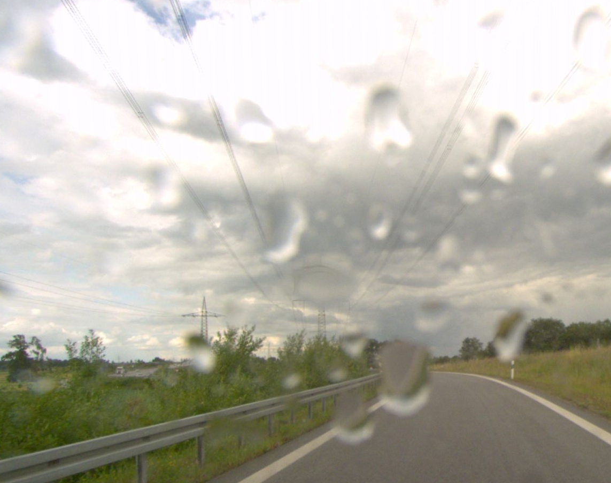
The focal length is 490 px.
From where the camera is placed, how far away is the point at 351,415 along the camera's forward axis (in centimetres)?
1344

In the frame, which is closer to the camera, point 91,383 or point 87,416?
point 87,416

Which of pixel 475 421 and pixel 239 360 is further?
pixel 239 360

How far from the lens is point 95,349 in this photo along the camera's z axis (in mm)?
13230

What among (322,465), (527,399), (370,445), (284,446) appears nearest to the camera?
(322,465)

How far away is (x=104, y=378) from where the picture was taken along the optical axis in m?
12.7

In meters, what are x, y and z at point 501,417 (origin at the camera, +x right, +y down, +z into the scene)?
(4.68, 4.14, 10.69)

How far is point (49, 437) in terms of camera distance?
793 centimetres

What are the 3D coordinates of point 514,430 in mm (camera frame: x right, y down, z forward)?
(4177, 3742, 8856)

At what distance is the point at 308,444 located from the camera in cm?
923

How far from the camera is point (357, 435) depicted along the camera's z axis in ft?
32.1

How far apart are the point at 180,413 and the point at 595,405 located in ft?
35.1

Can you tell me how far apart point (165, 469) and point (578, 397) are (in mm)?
12688

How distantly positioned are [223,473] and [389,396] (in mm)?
13340

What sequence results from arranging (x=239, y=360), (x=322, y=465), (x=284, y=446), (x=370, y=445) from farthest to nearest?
1. (x=239, y=360)
2. (x=284, y=446)
3. (x=370, y=445)
4. (x=322, y=465)

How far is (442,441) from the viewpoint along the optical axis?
8.36 meters

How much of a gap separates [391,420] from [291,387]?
7.71 metres

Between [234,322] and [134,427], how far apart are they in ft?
31.6

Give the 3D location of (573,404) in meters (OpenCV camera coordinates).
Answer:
(7.85, 4.58, 12.54)

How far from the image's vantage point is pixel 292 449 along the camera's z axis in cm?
891

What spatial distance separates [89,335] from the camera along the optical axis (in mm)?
13203

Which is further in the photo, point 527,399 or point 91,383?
point 527,399

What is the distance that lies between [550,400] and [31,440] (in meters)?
12.5
